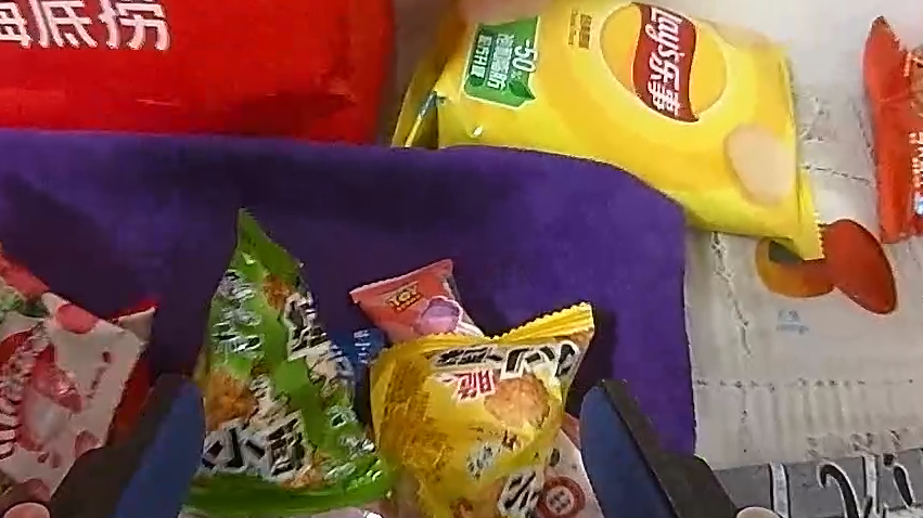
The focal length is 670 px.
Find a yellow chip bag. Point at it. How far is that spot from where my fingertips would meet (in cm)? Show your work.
Where the fingertips would meet: at (398, 397), depth ~ 12.9 cm
Yellow chip bag: at (466, 414), depth ~ 16.1 cm
Forward = object depth - fingertip depth = 16.1 - 12.9 = 3.2 cm
Right of the fingertips ~ 1.7 cm
Down from the fingertips ~ 1.4 cm
Distance = sqrt(forward**2 + right**2 + down**2) = sqrt(3.2**2 + 1.7**2 + 1.4**2) = 3.9 cm
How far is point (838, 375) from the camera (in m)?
0.224
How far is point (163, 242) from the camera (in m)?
0.259
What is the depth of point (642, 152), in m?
0.250
